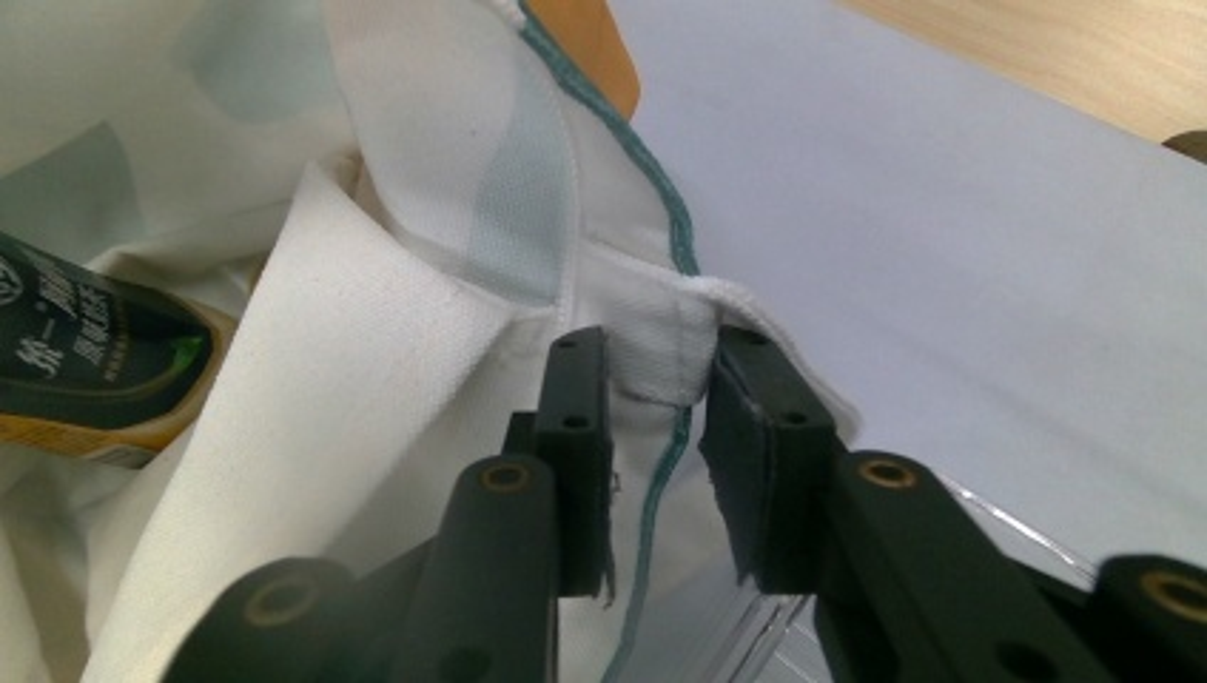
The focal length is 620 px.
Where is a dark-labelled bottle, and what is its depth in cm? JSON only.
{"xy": [89, 374], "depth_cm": 16.1}
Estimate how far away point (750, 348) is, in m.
0.097
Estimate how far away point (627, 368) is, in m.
0.107
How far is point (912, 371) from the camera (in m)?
0.205
